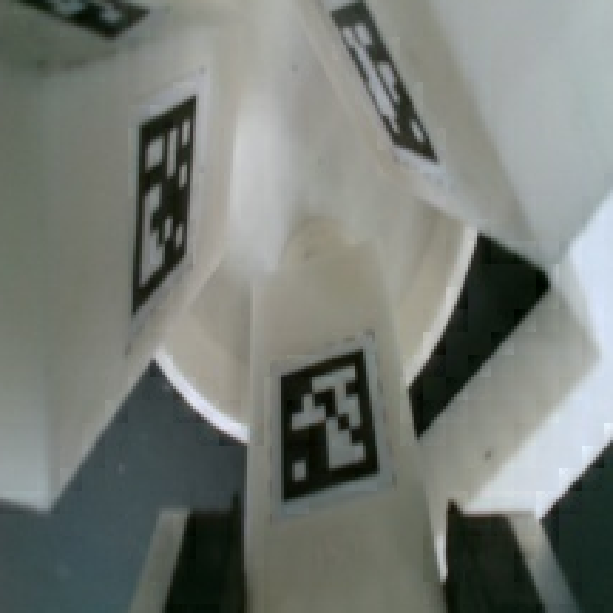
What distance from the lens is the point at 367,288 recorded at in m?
0.10

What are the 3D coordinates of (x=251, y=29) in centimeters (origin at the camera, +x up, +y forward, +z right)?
(4.6, 13.3, -1.6)

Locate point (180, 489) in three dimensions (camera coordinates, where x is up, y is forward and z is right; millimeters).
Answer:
(-41, 178, -50)

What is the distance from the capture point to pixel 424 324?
14.0cm

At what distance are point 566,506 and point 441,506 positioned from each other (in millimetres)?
76

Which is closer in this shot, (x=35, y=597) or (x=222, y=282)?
(x=222, y=282)

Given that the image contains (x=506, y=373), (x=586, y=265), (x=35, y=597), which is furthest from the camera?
(x=35, y=597)

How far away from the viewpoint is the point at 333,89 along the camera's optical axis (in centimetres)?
13.8

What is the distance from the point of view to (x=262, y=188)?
0.15 metres

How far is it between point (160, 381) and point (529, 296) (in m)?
0.14

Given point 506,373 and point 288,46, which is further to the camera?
point 506,373

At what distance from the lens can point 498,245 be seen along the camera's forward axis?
16.2cm

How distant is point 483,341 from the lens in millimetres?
171

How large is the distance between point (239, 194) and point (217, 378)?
0.04 m

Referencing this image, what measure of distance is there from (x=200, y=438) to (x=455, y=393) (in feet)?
0.33

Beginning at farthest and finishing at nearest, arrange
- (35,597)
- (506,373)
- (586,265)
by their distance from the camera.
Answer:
(35,597), (506,373), (586,265)

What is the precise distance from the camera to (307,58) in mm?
137

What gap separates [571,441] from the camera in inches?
5.78

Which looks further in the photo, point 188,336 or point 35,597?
point 35,597

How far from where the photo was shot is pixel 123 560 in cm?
18.4

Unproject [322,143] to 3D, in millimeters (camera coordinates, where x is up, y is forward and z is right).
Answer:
(29, 143, 5)

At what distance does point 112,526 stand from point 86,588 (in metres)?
0.02
